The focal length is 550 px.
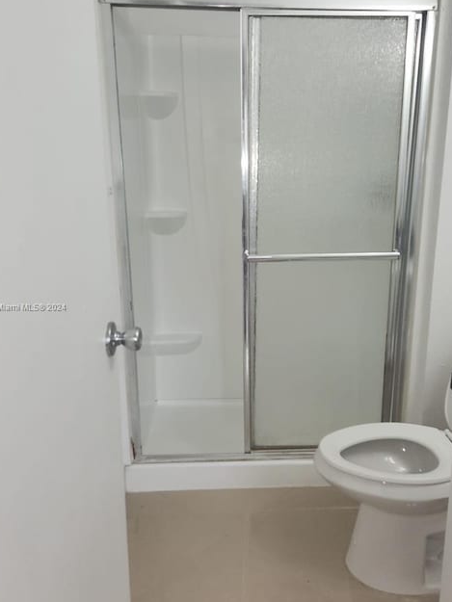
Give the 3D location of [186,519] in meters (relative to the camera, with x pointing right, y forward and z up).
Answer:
(-0.15, 2.13, -0.85)

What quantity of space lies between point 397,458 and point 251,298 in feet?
2.70

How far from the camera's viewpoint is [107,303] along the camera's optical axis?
1.11m

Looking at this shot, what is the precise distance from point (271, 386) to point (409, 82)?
52.1 inches

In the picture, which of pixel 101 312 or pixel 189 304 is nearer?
pixel 101 312

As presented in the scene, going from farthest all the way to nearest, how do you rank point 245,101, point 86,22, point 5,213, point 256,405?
1. point 256,405
2. point 245,101
3. point 86,22
4. point 5,213

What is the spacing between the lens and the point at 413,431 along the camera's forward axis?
1881 millimetres

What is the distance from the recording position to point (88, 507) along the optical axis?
0.98 metres

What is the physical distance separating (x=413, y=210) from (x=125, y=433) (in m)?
1.46

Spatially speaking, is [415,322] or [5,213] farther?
[415,322]

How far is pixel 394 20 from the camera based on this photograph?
1.96 metres

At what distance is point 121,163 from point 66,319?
136cm

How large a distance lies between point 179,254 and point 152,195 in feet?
1.07

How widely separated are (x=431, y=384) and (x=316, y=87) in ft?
4.01

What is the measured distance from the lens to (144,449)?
2.43m

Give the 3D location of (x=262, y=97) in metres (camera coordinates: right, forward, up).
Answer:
(0.14, 2.03, 0.75)

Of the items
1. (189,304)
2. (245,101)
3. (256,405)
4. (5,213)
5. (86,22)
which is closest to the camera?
(5,213)

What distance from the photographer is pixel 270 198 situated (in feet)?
7.02

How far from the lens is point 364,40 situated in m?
2.00

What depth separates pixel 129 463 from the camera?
2.31 m

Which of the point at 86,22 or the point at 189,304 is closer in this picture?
the point at 86,22

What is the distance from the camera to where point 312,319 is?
7.65ft

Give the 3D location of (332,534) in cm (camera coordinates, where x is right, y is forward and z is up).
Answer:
(40, 203, -87)
